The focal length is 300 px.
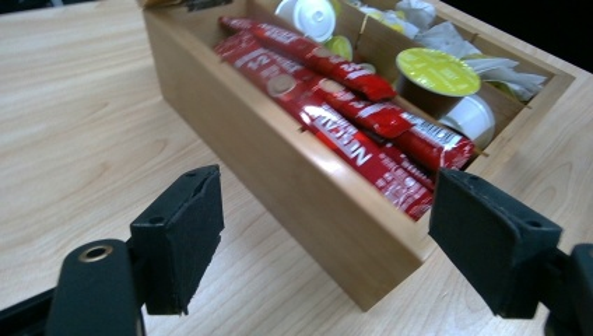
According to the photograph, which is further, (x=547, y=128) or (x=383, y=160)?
(x=547, y=128)

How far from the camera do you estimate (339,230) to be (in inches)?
5.90

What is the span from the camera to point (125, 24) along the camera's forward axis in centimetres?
32.3

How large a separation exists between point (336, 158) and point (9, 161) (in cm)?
21.6

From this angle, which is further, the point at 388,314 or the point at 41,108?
the point at 41,108

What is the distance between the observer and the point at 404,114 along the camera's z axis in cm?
17.2

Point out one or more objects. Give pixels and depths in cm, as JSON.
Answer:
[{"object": "yellow-topped capsule", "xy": [437, 72], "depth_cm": 18.6}]

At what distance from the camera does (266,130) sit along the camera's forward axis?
156 millimetres

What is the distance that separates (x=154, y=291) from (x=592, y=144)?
1.360 feet

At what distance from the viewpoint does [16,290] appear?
0.508 ft

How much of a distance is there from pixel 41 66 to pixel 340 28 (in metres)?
0.263

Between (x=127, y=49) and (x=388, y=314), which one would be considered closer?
(x=388, y=314)

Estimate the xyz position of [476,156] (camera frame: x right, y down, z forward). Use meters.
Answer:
(0.096, -0.007, 0.162)

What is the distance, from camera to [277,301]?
0.170m

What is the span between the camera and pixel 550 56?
0.429 metres

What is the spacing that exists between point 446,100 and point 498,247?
0.444 feet

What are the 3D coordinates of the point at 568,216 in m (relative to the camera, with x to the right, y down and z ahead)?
(0.218, 0.038, 0.242)

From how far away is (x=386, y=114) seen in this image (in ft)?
0.530
